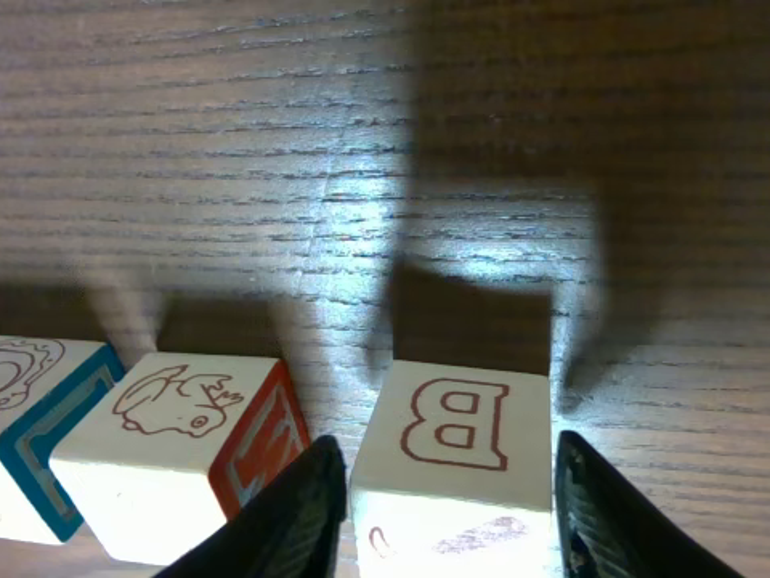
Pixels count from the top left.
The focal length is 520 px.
Operator: Which way should you move, and how far in each direction, so you point directly at the small whitish printed cube near (15, 392)?
1. right: 81 mm / up: 12 mm 2. left: 81 mm / up: 12 mm
Robot: 2. left: 81 mm / up: 12 mm
Operator: Camera distance of the small whitish printed cube near (15, 392)?
1. 98 mm 2. 175 mm
Robot: 1. 98 mm
